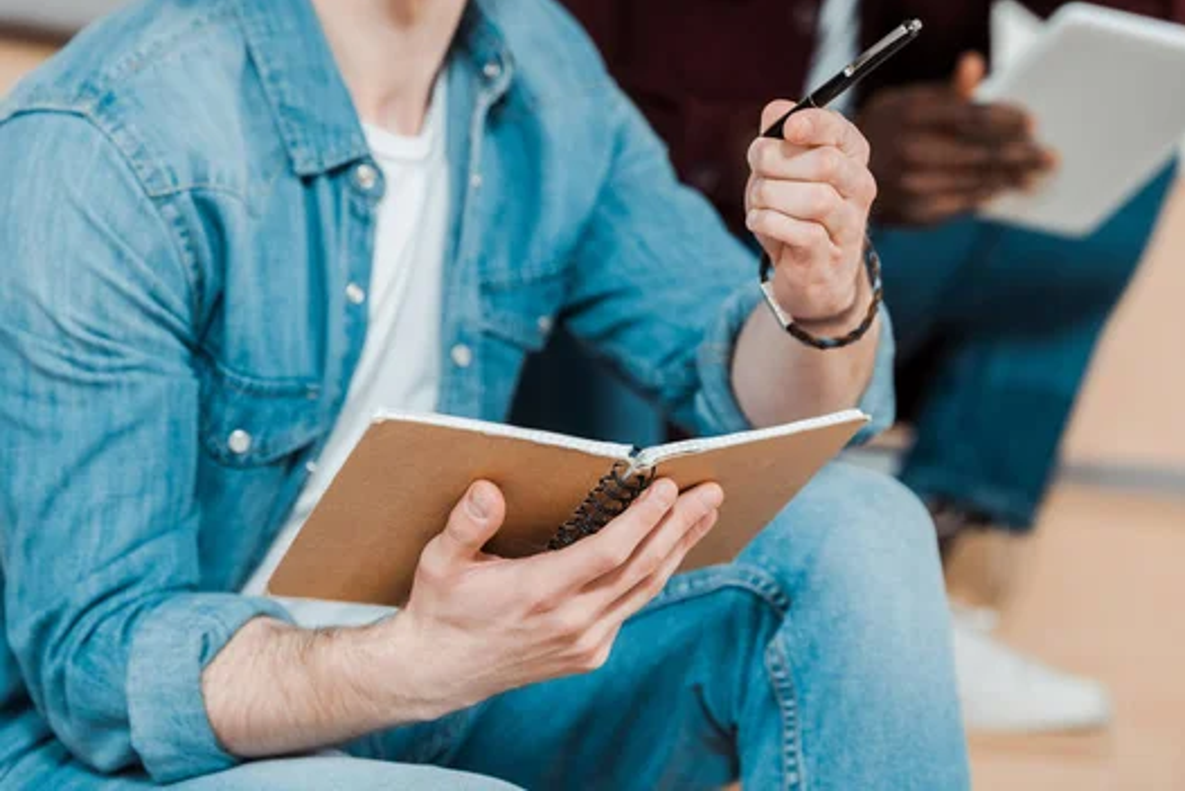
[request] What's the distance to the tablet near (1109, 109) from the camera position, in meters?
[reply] Approx. 2.05 m.
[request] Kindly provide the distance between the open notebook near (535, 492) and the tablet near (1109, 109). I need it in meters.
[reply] Approx. 0.86 m.
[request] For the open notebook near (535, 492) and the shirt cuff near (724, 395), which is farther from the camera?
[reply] The shirt cuff.
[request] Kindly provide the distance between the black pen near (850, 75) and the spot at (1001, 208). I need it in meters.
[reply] Approx. 0.86 m.
